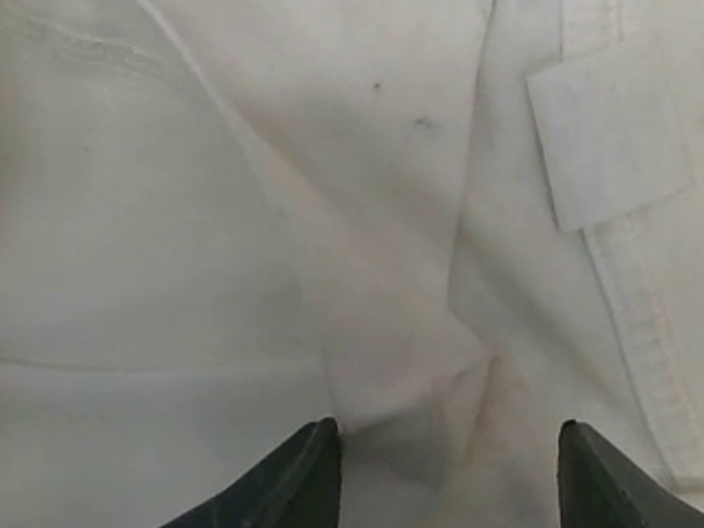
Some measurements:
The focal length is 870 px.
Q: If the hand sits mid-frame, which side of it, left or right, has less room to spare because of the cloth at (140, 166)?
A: left
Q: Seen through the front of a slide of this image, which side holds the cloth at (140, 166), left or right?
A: left
